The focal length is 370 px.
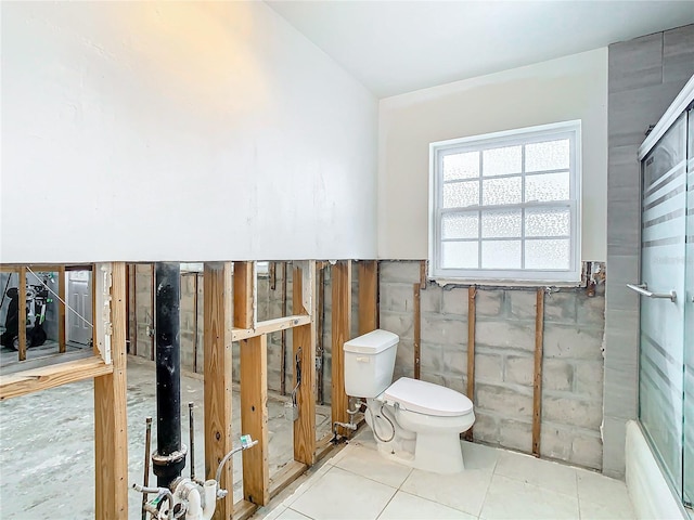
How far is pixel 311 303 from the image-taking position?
2.36m

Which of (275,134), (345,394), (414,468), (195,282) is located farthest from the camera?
(195,282)

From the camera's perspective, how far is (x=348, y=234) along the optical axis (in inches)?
104

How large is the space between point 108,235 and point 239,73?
0.96m

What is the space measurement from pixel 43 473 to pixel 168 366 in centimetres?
153

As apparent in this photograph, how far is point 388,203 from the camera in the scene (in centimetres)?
300

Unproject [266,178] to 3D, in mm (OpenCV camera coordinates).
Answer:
(-415, -421, 1906)

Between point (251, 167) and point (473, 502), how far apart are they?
2126 millimetres

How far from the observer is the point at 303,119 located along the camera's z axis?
85.6 inches

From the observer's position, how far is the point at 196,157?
1.53 m

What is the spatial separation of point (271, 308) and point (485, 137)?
2.30 metres

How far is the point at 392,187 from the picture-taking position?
9.82ft

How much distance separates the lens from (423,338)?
2.85 metres

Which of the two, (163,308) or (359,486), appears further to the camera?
(359,486)

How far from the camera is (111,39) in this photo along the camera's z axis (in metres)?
1.23

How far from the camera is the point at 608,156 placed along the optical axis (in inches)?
88.7

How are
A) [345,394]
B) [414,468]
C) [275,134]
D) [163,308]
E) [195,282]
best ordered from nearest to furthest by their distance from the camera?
[163,308] < [275,134] < [414,468] < [345,394] < [195,282]

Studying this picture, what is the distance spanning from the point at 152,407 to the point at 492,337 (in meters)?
2.93

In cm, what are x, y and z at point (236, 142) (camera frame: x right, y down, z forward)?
(-51, -54, 172)

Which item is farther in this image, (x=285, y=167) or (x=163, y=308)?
(x=285, y=167)

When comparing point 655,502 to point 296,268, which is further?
point 296,268

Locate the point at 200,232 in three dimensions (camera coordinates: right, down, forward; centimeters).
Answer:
(-62, -12, 156)

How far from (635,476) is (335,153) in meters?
2.50
